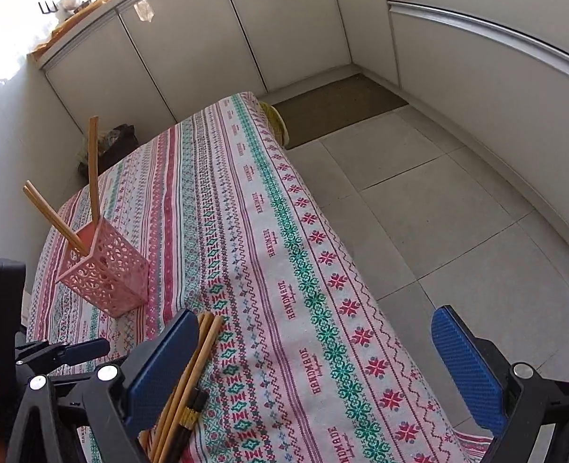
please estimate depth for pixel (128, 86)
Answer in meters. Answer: Its depth is about 0.965 meters.
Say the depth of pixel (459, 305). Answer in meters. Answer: It's about 0.488 meters away.
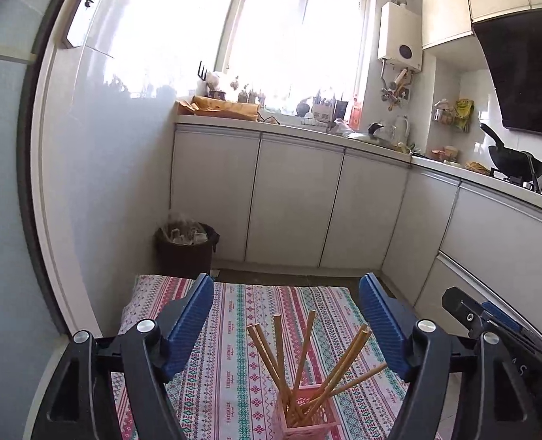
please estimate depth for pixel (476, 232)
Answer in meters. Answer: Its depth is about 0.693 meters.
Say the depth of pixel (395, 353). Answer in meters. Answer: It's about 0.077 meters away.
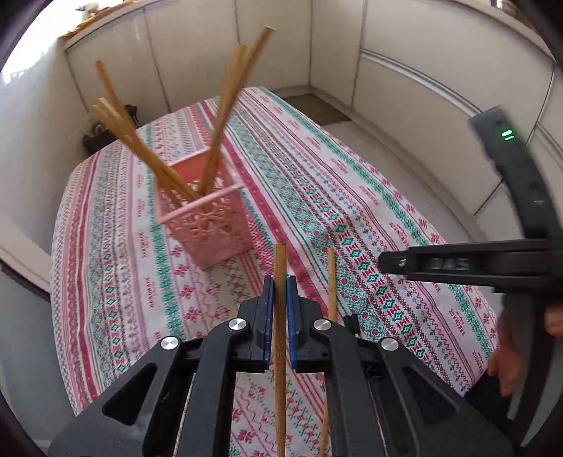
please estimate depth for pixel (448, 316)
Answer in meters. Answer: Its depth is about 0.190 meters.
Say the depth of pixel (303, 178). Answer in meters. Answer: It's about 0.317 meters away.
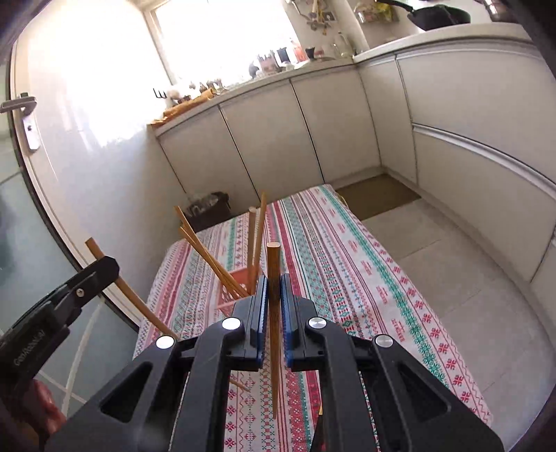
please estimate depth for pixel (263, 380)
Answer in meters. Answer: Its depth is about 0.268 meters.
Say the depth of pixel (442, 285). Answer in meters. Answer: It's about 0.550 meters away.
